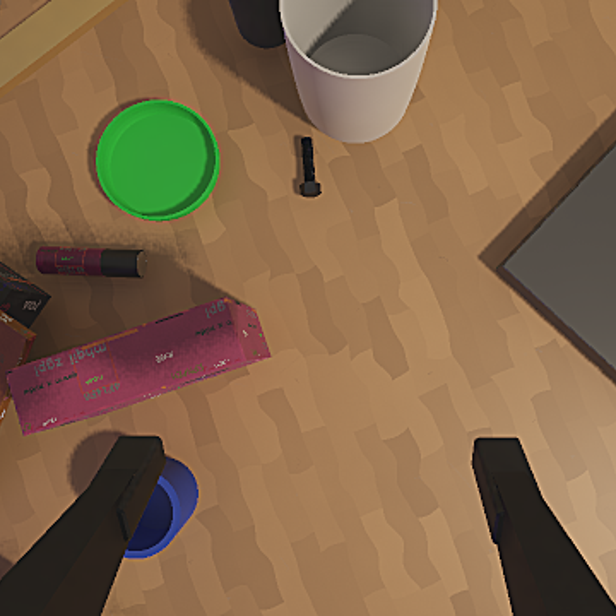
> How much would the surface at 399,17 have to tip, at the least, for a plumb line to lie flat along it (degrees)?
2
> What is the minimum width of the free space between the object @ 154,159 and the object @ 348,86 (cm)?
4.7
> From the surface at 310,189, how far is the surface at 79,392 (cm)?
14.1
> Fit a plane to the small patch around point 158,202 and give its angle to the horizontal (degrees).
0
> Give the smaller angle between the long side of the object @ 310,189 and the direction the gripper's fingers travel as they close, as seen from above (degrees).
86
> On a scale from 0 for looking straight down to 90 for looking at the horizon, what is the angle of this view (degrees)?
6
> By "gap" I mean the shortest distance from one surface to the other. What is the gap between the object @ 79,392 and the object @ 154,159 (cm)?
5.6
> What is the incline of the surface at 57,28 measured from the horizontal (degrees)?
0
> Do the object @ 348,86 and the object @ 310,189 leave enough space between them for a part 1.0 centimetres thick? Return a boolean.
false
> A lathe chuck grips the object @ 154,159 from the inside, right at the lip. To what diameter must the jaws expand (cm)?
5.9
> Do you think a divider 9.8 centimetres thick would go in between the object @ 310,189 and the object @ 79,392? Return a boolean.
false
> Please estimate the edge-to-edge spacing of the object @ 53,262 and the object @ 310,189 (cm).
8.4
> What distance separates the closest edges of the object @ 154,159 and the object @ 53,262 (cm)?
1.5
